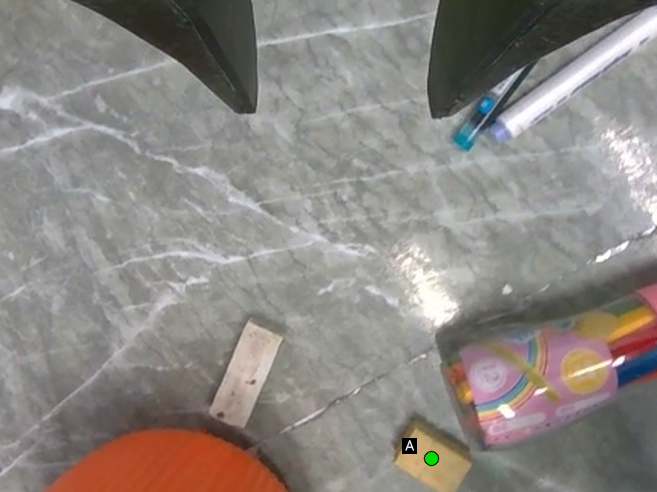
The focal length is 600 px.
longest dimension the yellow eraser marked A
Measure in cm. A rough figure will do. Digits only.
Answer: 4
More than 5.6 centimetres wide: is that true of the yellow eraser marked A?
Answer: No.
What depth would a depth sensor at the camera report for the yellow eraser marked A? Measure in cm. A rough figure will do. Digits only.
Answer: 29
